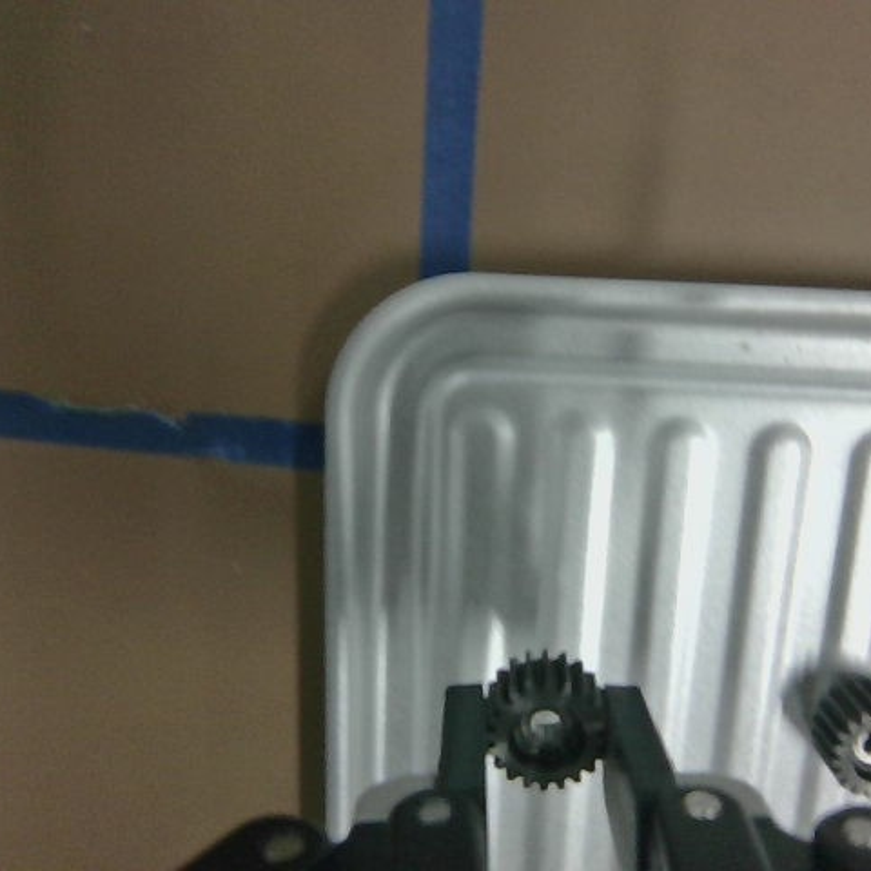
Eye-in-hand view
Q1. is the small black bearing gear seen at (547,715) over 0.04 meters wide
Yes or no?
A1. no

